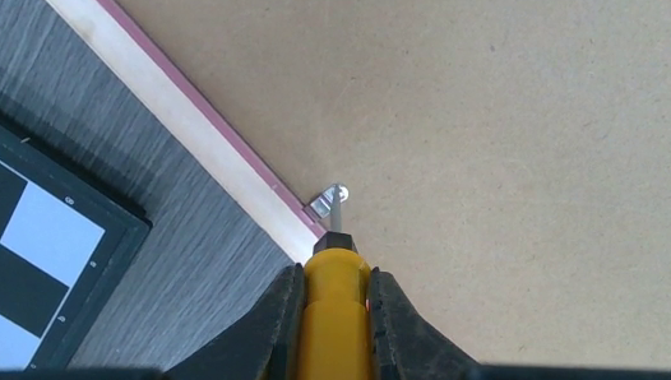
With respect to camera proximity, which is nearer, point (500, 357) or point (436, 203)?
point (436, 203)

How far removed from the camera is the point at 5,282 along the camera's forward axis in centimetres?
24.2

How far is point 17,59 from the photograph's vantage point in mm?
227

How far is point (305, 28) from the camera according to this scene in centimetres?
20.1

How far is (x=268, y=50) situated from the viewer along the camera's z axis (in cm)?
20.5

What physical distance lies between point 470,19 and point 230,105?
0.094m

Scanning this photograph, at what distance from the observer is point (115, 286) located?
0.236 meters

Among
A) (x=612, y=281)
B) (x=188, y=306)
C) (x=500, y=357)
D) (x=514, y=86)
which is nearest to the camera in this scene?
(x=514, y=86)

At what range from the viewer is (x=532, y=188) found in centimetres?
21.0

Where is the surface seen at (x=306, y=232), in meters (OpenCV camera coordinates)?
(-0.011, 0.017, 0.218)

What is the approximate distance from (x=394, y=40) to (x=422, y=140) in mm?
38

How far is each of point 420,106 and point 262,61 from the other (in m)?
0.061

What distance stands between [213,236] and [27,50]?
4.18 inches

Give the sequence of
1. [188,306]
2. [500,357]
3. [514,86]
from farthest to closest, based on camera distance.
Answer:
[188,306], [500,357], [514,86]

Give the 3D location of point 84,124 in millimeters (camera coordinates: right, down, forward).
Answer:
(-105, -27, 233)

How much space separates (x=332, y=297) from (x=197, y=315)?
163 millimetres

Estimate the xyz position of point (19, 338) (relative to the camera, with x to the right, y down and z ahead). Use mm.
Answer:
(-146, 69, 253)

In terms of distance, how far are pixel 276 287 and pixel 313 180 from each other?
10.0 centimetres

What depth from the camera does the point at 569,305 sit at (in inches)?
8.84

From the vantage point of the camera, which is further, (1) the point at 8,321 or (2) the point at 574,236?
(1) the point at 8,321

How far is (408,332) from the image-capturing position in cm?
9.6

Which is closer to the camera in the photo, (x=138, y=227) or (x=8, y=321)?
(x=138, y=227)

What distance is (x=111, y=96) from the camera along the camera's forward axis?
0.227m
